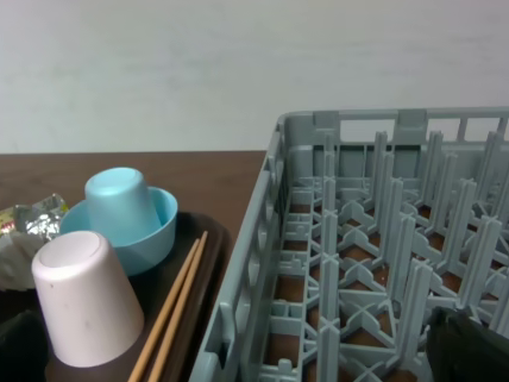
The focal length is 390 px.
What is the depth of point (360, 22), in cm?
50.6
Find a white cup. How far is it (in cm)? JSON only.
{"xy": [87, 299], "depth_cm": 26.5}
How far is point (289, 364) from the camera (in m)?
0.258
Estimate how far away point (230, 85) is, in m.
0.577
